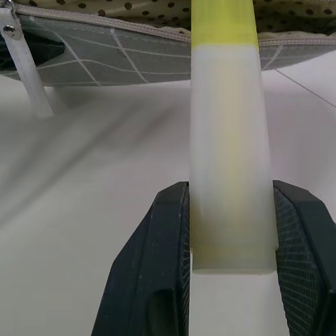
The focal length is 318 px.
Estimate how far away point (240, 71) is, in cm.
10.4
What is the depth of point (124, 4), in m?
0.138
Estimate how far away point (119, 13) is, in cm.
14.2
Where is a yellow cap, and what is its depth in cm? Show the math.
Position in the image: (222, 16)
Edge pixels: (191, 18), (254, 16)
Span in pixels = √((254 - 191)² + (18 - 16)²) = 63 px
Actual span ≈ 2.3 cm
Depth = focal length × actual span / span in pixels = 318 × 2.3 / 63 = 11.6 cm
